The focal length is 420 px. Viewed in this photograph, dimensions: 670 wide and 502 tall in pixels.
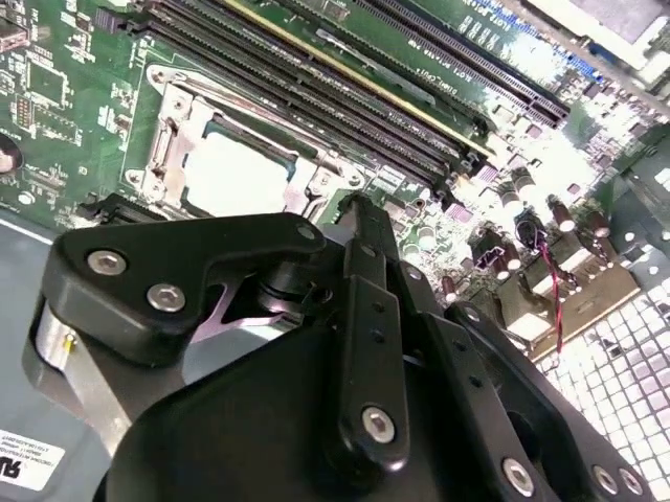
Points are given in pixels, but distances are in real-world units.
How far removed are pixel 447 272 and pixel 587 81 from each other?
0.349 ft

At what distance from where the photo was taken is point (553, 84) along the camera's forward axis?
15.6cm

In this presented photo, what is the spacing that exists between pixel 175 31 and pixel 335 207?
99 millimetres

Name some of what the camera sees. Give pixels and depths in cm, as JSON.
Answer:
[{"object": "cpu", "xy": [236, 174], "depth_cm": 19.0}]

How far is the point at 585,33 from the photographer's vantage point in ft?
0.278

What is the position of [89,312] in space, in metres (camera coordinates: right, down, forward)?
(-0.041, 0.011, 0.069)

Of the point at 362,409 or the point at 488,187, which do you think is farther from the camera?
the point at 488,187

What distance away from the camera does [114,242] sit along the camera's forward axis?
79 millimetres

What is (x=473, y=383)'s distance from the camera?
0.283 ft

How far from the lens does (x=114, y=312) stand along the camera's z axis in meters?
0.068

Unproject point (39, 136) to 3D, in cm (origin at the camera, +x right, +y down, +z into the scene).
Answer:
(-14.4, -5.4, 20.0)

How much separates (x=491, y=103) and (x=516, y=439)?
131 mm

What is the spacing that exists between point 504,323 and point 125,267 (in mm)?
182

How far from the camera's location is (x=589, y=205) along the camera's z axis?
18.5 cm

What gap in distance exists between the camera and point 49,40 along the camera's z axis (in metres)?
0.170

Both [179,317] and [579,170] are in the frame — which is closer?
[179,317]

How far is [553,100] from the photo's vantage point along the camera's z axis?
0.500 feet

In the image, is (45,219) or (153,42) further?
(45,219)
